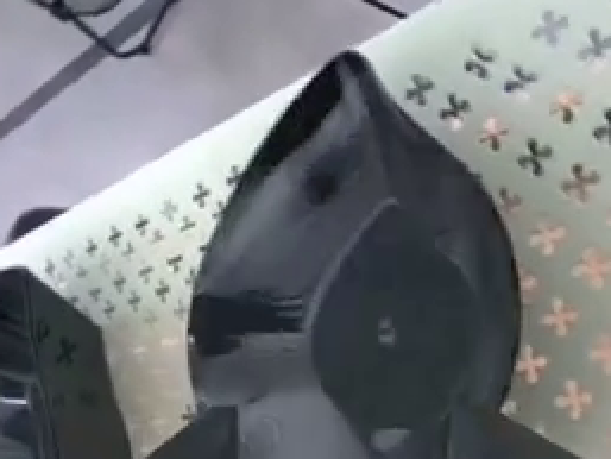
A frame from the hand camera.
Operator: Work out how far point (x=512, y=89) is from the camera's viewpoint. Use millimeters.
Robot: 163 mm
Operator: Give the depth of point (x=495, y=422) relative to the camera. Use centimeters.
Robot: 9.7 cm
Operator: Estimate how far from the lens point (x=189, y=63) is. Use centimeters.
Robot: 192.4 cm
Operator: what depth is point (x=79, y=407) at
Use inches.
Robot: 9.4 in
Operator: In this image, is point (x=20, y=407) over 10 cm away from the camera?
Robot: Yes
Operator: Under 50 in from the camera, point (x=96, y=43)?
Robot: No
